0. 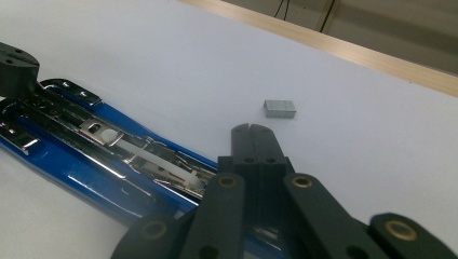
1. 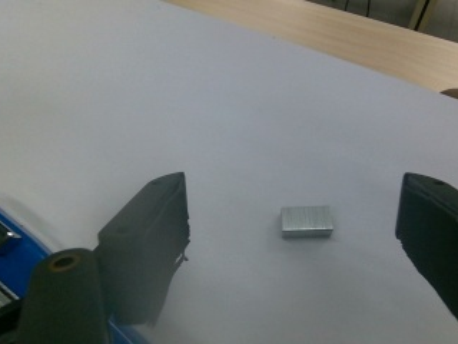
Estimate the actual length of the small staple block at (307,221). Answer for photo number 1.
About 24 millimeters.
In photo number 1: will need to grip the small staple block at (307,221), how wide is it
About 14 millimeters.
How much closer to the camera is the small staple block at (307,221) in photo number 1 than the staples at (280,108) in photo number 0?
39 millimeters.
